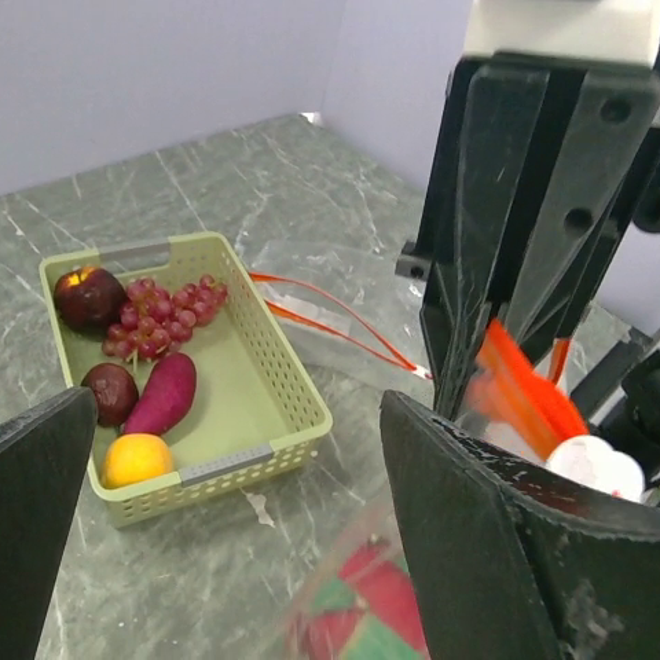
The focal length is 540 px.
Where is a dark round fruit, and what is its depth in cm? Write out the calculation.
Pixel: (112, 384)
Endpoints: (100, 365), (124, 421)
Size in pixels = √((124 - 100)² + (421 - 365)²) = 61 px
Actual size ≈ 6.0 cm
Distance = focal length × actual size / size in pixels = 540 × 6.0 / 61 = 53.1 cm
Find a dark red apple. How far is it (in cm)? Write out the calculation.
Pixel: (87, 294)
Endpoints: (54, 299), (125, 299)
Size in pixels = 125 - 54 = 71 px
Actual size ≈ 7.2 cm
Distance = focal length × actual size / size in pixels = 540 × 7.2 / 71 = 54.8 cm
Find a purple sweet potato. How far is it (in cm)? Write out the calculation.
Pixel: (169, 391)
Endpoints: (144, 389), (188, 412)
Size in pixels = √((188 - 144)² + (412 - 389)²) = 50 px
Actual size ≈ 4.8 cm
Distance = focal length × actual size / size in pixels = 540 × 4.8 / 50 = 51.8 cm
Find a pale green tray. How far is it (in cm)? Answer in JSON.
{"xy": [257, 418], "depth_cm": 56.4}
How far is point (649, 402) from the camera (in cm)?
50.3
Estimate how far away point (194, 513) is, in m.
0.490
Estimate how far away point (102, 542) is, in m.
0.461
